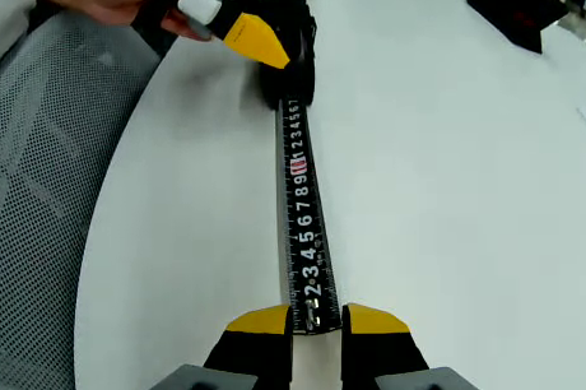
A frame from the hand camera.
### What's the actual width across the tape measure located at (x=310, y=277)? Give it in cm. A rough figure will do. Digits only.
2

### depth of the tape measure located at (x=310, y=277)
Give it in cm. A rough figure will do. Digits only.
12

